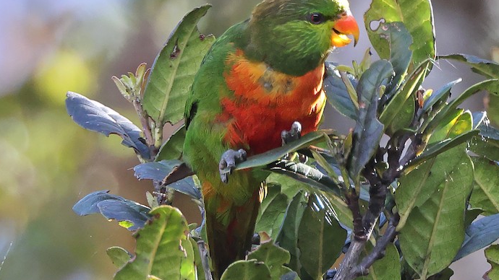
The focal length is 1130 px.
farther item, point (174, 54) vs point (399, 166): point (174, 54)
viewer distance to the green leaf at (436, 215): 46.1 centimeters
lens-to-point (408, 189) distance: 46.0 centimeters
